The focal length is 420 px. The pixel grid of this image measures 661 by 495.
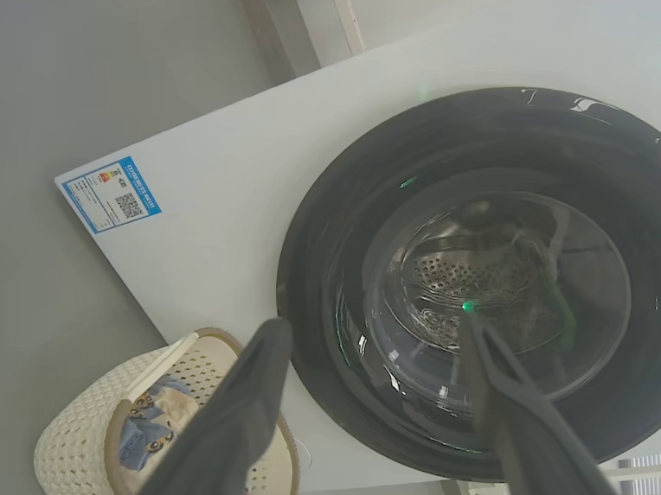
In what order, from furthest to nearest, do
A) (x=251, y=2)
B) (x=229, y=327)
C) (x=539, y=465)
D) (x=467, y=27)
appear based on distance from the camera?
(x=251, y=2), (x=229, y=327), (x=467, y=27), (x=539, y=465)

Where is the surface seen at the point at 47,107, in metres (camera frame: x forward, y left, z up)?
(0.594, 0.356, 0.176)

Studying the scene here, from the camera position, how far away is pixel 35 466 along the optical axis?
439 millimetres

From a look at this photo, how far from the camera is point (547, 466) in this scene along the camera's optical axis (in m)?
0.06

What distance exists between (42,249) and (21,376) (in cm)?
14.7

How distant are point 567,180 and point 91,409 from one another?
51.8 centimetres

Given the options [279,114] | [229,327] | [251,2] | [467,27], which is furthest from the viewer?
[251,2]

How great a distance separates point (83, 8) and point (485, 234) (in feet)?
2.23

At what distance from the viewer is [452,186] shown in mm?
430

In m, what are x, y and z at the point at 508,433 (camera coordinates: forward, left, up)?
(0.066, -0.030, -0.031)

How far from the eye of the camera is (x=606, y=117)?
1.117 feet

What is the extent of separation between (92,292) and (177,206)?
17.4 centimetres

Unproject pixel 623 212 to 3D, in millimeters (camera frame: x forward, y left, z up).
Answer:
(380, -284, 35)

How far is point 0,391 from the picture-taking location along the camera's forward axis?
447mm

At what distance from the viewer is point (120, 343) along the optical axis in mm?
585

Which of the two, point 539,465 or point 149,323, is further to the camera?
point 149,323

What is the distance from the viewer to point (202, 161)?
0.49 meters

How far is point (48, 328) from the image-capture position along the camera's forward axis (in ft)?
1.67

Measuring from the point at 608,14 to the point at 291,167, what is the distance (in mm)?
319

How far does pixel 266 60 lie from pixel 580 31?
976 millimetres

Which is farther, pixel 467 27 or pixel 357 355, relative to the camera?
pixel 357 355

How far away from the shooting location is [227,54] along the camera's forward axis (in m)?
1.05

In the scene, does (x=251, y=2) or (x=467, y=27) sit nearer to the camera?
(x=467, y=27)
